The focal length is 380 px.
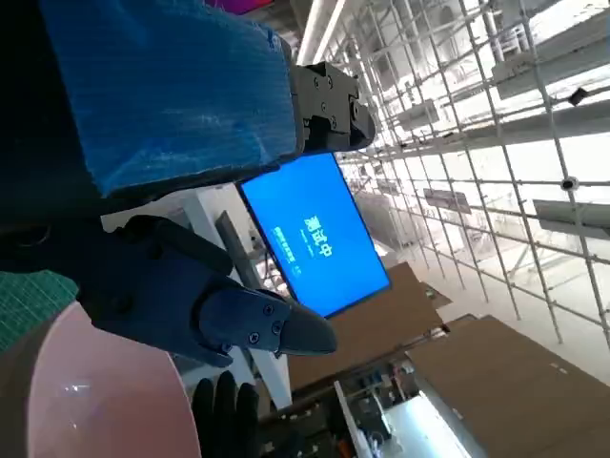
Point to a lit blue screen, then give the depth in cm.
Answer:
(315,239), 129.6 cm

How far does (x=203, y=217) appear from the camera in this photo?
1036mm

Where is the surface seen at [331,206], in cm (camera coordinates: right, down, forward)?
(9.5, -8.6, 129.6)

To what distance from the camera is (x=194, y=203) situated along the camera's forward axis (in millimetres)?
1040

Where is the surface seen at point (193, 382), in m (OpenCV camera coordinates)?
(-0.426, 0.579, 1.431)

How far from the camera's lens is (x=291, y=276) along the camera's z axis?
1.292m

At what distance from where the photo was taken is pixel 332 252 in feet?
4.291

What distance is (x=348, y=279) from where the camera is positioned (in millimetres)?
1323

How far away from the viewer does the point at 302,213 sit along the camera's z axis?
1283 mm

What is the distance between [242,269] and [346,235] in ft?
1.237

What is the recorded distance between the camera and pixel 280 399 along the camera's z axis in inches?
45.73

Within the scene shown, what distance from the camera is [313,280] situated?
1304mm
